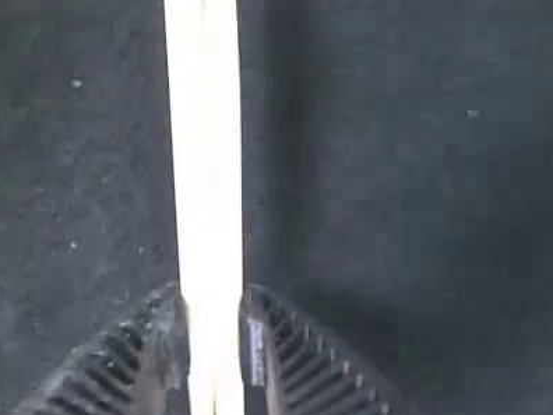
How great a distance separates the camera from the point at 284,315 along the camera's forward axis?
0.117m

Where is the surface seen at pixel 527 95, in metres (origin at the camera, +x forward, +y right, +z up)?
(0.148, 0.057, 0.025)

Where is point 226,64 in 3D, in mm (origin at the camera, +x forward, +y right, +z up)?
(137, -11, 31)

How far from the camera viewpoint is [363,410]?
9.4 centimetres

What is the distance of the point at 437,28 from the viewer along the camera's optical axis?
142 millimetres

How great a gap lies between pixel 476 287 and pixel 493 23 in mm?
62

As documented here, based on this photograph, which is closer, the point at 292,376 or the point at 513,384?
the point at 292,376

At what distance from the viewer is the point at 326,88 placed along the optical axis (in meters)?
0.142

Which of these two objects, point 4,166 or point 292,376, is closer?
point 292,376

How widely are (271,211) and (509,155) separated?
57 mm

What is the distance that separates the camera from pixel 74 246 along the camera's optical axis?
0.144 meters

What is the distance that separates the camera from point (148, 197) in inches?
5.64

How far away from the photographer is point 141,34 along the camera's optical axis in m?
0.135

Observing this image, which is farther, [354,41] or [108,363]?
[354,41]

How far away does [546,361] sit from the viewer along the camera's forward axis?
0.547 feet

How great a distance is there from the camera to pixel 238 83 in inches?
5.48

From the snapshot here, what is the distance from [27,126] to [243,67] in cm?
4.9

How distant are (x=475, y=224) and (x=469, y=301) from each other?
0.066 ft

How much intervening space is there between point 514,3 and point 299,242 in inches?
2.79

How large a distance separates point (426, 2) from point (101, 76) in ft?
0.236

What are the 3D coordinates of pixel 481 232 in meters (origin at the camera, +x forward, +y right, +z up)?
(0.155, 0.049, -0.006)
